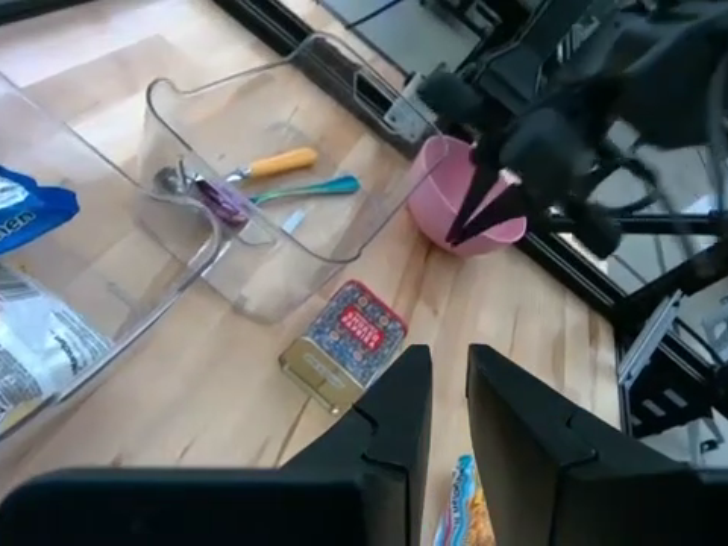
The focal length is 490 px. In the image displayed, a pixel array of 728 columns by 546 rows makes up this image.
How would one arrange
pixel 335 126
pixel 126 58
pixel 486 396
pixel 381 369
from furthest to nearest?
1. pixel 335 126
2. pixel 126 58
3. pixel 381 369
4. pixel 486 396

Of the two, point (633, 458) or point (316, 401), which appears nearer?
point (633, 458)

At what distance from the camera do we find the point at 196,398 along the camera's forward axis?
32.9cm

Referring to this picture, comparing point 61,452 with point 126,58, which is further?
point 126,58

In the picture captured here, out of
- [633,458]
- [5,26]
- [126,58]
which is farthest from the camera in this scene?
[126,58]

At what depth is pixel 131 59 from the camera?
0.466 m

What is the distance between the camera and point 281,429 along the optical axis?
0.346 meters

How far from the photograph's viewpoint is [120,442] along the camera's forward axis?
292 mm

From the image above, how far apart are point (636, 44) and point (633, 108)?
0.148 feet

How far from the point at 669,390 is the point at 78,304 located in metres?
0.786

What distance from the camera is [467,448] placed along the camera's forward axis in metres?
0.425

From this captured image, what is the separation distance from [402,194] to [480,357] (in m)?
0.497

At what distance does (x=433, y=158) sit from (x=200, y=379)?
355mm

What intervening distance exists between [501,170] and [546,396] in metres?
0.309

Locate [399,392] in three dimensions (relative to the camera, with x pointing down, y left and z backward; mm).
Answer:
(19, -6, -80)

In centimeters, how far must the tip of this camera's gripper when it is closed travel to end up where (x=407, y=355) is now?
1.6

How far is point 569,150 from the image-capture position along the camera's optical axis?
0.301 m

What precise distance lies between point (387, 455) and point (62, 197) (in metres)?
0.279

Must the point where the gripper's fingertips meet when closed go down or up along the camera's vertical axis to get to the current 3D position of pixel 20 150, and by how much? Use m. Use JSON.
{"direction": "up", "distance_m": 0.105}

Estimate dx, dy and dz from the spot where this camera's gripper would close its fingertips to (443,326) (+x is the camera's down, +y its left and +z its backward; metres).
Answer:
(0.035, -0.062, -0.387)

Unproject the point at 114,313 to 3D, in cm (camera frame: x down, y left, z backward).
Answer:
(2.6, 16.0, -33.1)

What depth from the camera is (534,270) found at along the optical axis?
654mm

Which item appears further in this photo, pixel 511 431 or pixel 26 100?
pixel 26 100

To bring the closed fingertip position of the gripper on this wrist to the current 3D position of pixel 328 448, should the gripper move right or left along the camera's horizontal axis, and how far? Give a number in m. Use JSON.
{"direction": "left", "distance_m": 0.024}

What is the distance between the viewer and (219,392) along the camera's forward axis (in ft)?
1.110

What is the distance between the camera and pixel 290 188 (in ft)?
1.592

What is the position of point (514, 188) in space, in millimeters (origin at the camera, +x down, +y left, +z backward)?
(-64, -116, -368)
